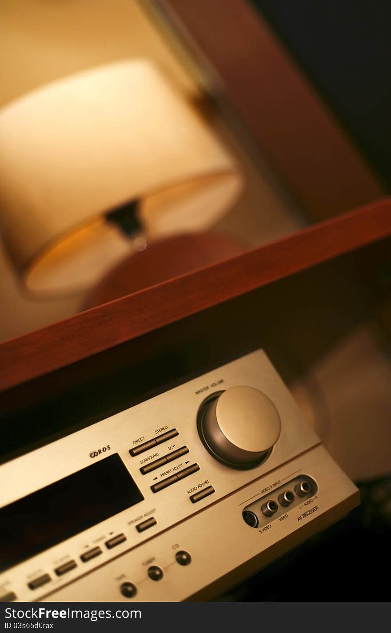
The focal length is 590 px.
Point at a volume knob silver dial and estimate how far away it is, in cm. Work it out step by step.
Pixel: (239, 427)
Edges: (203, 403), (271, 448)
Size in the image = √((271 − 203)² + (448 − 403)²) = 82 px
Real size ≈ 6.1 cm
Distance = focal length × real size / size in the image = 590 × 6.1 / 82 = 43.9 cm
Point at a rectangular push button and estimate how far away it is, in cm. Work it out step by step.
Pixel: (164, 460)
Edges: (140, 471), (187, 448)
Size in the image = √((187 − 140)² + (471 − 448)²) = 52 px
Real size ≈ 3.8 cm
Distance = focal length × real size / size in the image = 590 × 3.8 / 52 = 43.1 cm
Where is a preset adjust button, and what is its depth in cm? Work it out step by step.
Pixel: (174, 478)
Edges: (151, 490), (198, 466)
Size in the image = √((198 − 151)² + (490 − 466)²) = 53 px
Real size ≈ 3.8 cm
Distance = focal length × real size / size in the image = 590 × 3.8 / 53 = 42.3 cm
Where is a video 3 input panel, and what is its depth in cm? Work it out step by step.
Pixel: (280, 501)
Edges: (244, 521), (315, 482)
Size in the image = √((315 − 244)² + (521 − 482)²) = 81 px
Real size ≈ 6.0 cm
Distance = focal length × real size / size in the image = 590 × 6.0 / 81 = 43.7 cm
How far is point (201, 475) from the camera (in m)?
0.429
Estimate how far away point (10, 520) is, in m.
0.400
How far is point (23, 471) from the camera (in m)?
0.405
